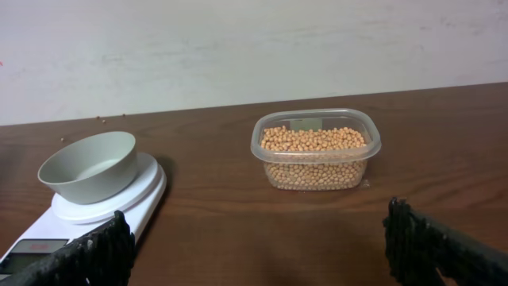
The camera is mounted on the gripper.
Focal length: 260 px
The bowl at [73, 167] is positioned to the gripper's left.
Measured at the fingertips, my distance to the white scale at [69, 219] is 314 mm.
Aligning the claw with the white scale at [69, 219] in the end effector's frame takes 222 mm to the left and 144 mm down.
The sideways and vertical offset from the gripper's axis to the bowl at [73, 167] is 257 mm to the left and 114 mm down.
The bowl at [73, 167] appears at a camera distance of 366 mm.
